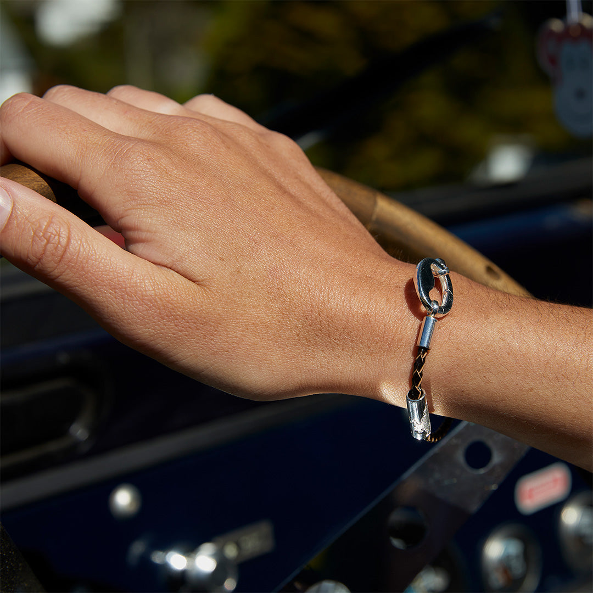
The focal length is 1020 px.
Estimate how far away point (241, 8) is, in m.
0.714
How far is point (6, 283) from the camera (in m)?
0.585
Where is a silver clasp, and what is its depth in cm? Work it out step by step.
Pixel: (429, 284)
Opposite edges: (428, 257), (441, 316)
Apparent size = √((441 - 428)² + (316 - 257)²) = 60 px
True size ≈ 2.3 cm
Distance = focal length · true size / apparent size = 1020 · 2.3 / 60 = 39.1 cm
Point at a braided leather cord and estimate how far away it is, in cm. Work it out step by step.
Pixel: (419, 394)
Opposite edges: (419, 346), (440, 439)
Apparent size = √((440 - 419)² + (439 - 346)²) = 95 px
True size ≈ 3.6 cm
Distance = focal length · true size / apparent size = 1020 · 3.6 / 95 = 38.7 cm
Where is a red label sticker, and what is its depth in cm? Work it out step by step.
Pixel: (542, 488)
Opposite edges: (516, 504), (570, 471)
Apparent size = √((570 - 516)² + (504 - 471)²) = 63 px
True size ≈ 4.3 cm
Distance = focal length · true size / apparent size = 1020 · 4.3 / 63 = 69.6 cm
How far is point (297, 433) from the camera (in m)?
0.590
